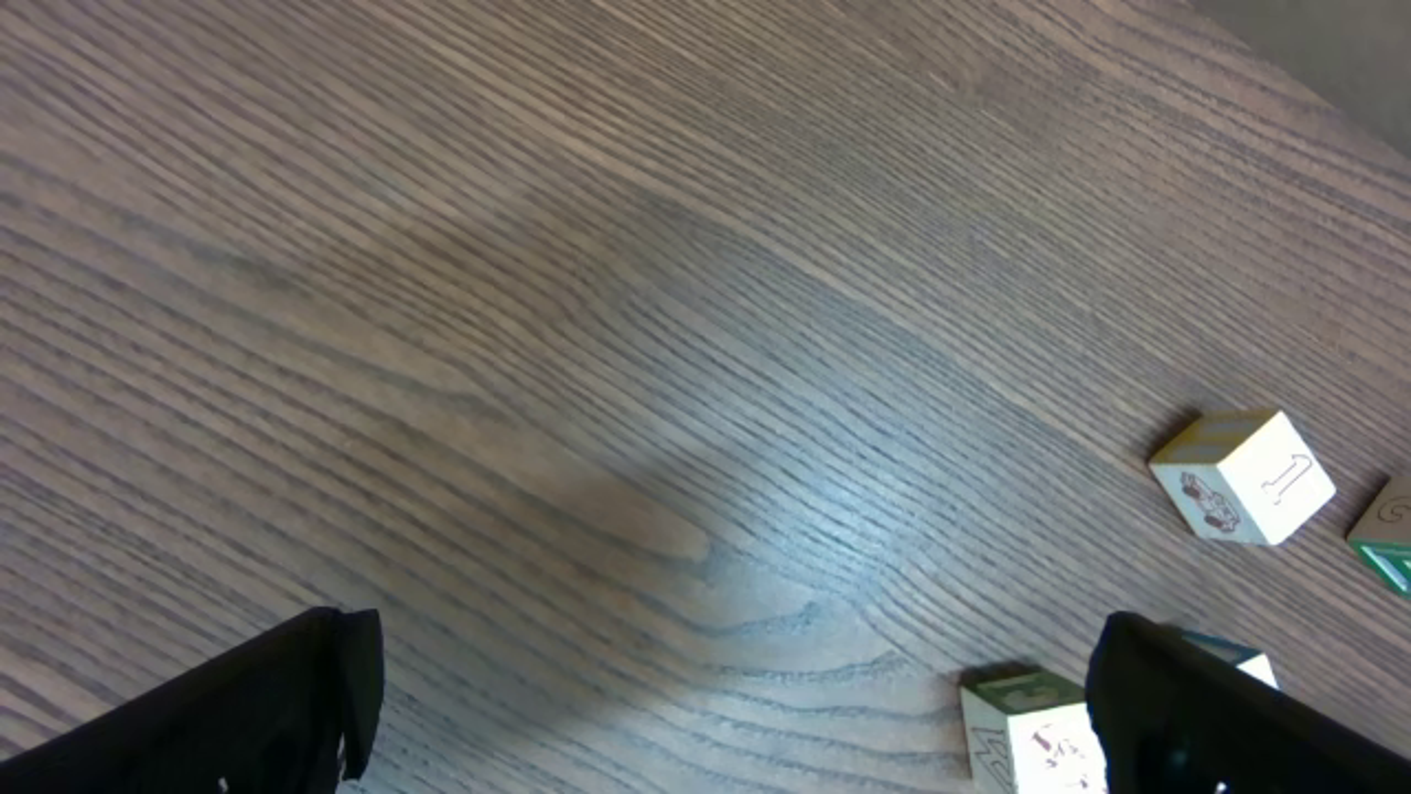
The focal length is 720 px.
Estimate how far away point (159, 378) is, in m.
0.203
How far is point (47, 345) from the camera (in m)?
0.200
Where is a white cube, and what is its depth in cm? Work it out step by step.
Location: (1237, 470)
Edge pixels: (1202, 419), (1284, 537)
Size in pixels = √((1284 - 1202)² + (537 - 419)²) = 144 px
Actual size ≈ 4.3 cm
Distance from the camera = focal length × actual size / size in pixels = 720 × 4.3 / 144 = 21.5 cm
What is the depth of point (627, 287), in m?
0.225
